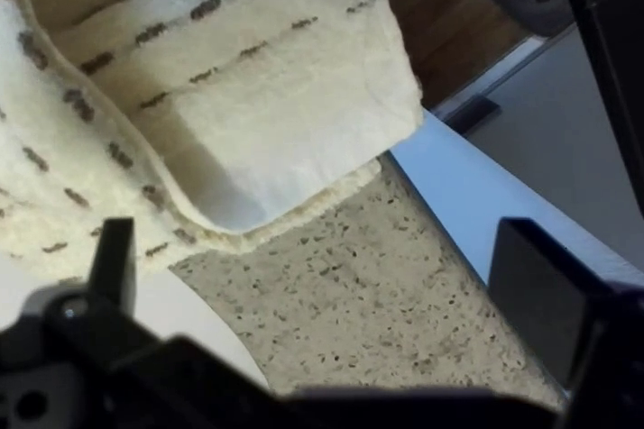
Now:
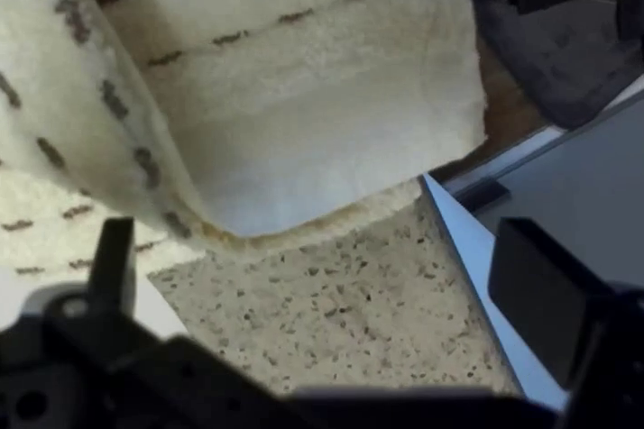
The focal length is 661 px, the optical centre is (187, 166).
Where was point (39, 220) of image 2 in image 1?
[71, 241]
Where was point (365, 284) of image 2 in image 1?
[350, 243]
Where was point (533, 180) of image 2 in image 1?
[520, 93]
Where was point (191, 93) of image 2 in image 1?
[179, 124]
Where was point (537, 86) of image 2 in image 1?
[513, 0]
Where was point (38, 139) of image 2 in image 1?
[65, 189]
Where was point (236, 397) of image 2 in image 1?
on the gripper
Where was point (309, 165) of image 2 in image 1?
[284, 164]
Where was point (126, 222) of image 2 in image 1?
on the gripper
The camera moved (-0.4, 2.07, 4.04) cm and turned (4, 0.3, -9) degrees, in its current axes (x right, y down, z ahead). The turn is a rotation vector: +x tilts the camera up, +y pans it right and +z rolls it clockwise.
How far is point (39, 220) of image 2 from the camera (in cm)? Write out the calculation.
In image 1: (71, 241)
Lens distortion: small
Corrected for the turn = (71, 241) rotated by (-4, -0.3, 9) degrees = (52, 268)
Parallax in y = 268 - 220 = 48 px
Pixels from centre = 268 - 166 = 102 px
Depth = (focal length * move down - pixels from centre * move ahead) / parallax = (661 * 2.07 - 102 * 4.04) / 48 = (1368.27 - 412.08) / 48 = 956.19 / 48 = 19.9 cm
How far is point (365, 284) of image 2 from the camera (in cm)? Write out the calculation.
In image 1: (350, 243)
Lens distortion: small
Corrected for the turn = (350, 243) rotated by (-4, -0.3, 9) degrees = (330, 315)
Parallax in x = 330 - 365 = -35 px
Pixels from centre = 330 - 187 = 143 px
Depth = (focal length * move right - pixels from centre * move ahead) / parallax = (661 * (-0.4) - 143 * 4.04) / (-35) = (-264.4 - 577.72) / (-35) = -842.12 / (-35) = 24.1 cm
